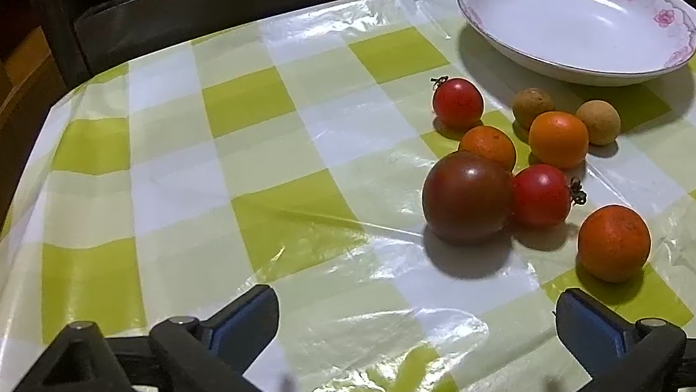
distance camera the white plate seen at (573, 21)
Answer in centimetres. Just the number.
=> 34.3
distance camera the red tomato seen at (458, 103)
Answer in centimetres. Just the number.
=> 25.8
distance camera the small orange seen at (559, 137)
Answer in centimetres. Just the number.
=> 23.4
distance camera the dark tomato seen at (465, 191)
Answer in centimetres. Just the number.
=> 19.3
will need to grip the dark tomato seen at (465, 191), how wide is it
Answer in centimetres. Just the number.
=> 3.9
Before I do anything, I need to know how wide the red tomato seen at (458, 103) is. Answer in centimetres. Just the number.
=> 3.0
